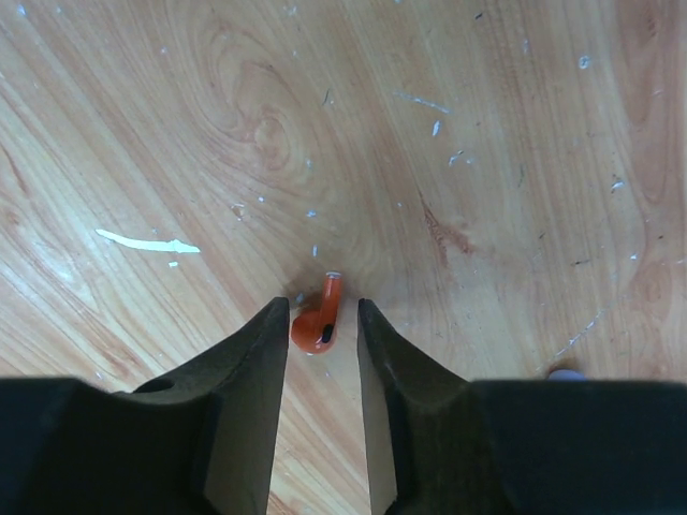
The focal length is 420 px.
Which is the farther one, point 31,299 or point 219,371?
point 31,299

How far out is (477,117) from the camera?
115 millimetres

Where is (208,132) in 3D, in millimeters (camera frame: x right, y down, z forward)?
(-38, -35, 120)

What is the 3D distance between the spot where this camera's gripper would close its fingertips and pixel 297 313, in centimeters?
1.2

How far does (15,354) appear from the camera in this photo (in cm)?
17.3

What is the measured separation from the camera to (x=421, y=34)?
4.12 inches

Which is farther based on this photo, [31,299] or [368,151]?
[31,299]

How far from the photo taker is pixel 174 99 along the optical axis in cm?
11.5

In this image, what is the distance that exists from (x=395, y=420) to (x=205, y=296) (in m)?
0.109

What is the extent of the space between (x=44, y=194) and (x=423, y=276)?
0.127 m

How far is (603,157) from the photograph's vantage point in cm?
12.0

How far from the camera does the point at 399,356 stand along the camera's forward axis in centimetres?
9.3

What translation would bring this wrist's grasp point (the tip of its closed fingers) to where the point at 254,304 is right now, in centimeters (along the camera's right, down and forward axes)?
(-2.5, -0.1, 0.5)

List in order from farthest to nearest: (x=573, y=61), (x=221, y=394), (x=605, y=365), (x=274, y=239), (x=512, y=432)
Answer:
(x=605, y=365) → (x=274, y=239) → (x=573, y=61) → (x=221, y=394) → (x=512, y=432)

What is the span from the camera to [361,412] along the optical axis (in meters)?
0.186

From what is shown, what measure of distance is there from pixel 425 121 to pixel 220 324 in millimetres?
104

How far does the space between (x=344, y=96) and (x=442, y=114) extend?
28 millimetres

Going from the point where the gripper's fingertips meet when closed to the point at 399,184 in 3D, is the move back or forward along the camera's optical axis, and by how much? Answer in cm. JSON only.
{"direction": "back", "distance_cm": 2.2}

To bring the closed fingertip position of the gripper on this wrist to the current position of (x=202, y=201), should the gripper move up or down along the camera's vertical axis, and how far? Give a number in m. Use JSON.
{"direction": "up", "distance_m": 0.037}

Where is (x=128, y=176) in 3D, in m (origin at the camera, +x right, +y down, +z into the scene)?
(-0.065, -0.024, 0.128)

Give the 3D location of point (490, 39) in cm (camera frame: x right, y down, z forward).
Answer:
(3.8, -5.5, 10.5)

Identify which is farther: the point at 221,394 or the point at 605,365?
the point at 605,365

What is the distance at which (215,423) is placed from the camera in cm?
6.5

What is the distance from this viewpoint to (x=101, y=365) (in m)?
0.175

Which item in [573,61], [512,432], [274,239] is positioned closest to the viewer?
[512,432]

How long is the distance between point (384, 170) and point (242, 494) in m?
0.090

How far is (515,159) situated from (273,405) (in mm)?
101
